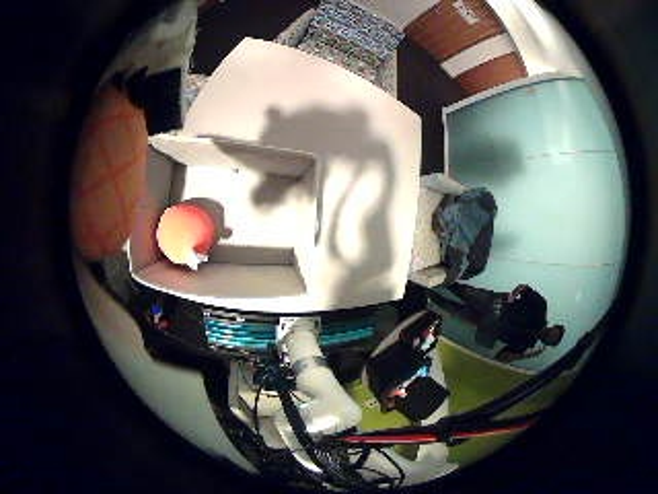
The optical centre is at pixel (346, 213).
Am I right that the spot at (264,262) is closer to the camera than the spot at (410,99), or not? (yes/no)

yes

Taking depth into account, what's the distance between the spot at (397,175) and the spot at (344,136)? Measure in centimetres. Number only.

23.2

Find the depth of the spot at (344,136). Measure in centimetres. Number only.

43.0

